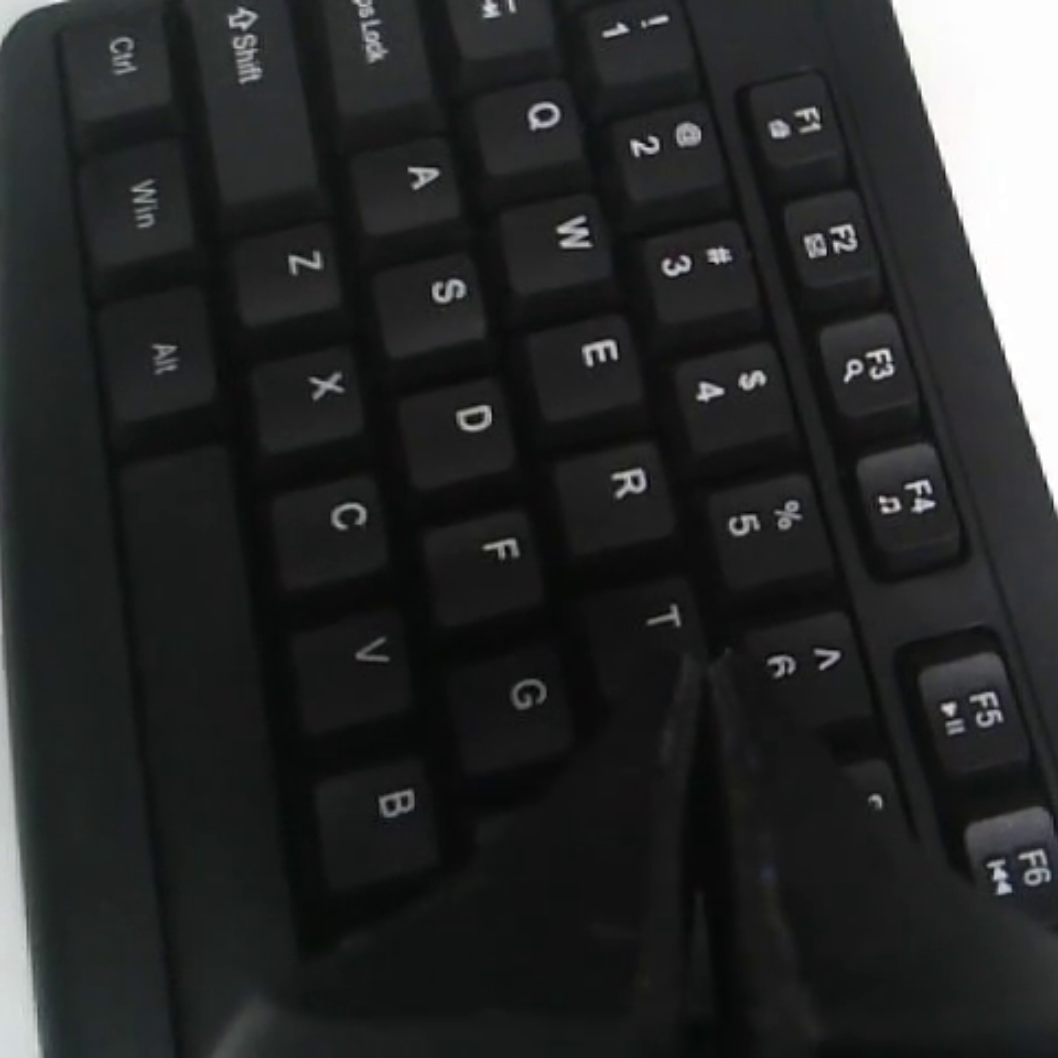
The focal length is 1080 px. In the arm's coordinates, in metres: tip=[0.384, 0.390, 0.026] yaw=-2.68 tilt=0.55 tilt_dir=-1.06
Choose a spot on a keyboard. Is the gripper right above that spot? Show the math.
Keyboard: pixel (472, 353)
Where the gripper would land: (701, 778)
Offset right in the picture ≈ -0.032 m
Offset up in the picture ≈ 0.056 m
Picture right, in the arm's axes = (cos(yaw), sin(yaw)) = (cos(-2.68), sin(-2.68)) = (-0.895, -0.445)
Picture up, in the arm's axes = (-sin(yaw), cos(yaw)) = (0.445, -0.895)
Move = offset right × picture right + offset up × picture up = -0.032 × (-0.895, -0.445) + 0.056 × (0.445, -0.895) = (0.054, -0.036) m
New position = tip + move = (0.384, 0.390) + (0.054, -0.036) = (0.438, 0.354) m
Length of the move = √(0.054² + (-0.036)²) = 0.065 m
Lined up (within 0.02 m)? 0.065 ≥ 0.02, so no
